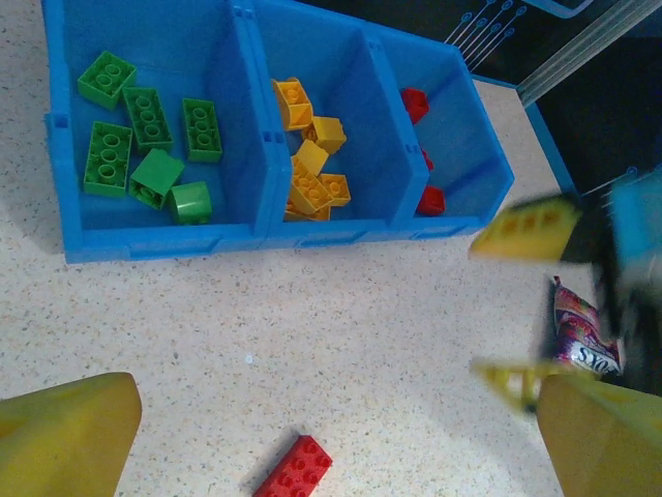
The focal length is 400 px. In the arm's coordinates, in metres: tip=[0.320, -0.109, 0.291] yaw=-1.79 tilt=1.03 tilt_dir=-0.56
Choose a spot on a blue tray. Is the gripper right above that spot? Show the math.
Blue tray: at (154, 249)
Spot straight below the gripper: (163, 432)
Offset right in the image: about -0.037 m
Offset up in the image: about 0.133 m
Image right, in the arm's axes = (cos(yaw), sin(yaw)) = (cos(-1.79), sin(-1.79)) = (-0.217, -0.976)
Image up, in the arm's axes = (-sin(yaw), cos(yaw)) = (0.976, -0.217)
Move = offset right * image right + offset up * image up = -0.037 * (-0.217, -0.976) + 0.133 * (0.976, -0.217) = (0.138, 0.007) m
Target = tip + move = (0.320, -0.109) + (0.138, 0.007) = (0.458, -0.102) m
Distance to move = sqrt(0.138^2 + 0.007^2) = 0.138 m
Lined up (within 0.02 m)? 0.138 >= 0.02, so no
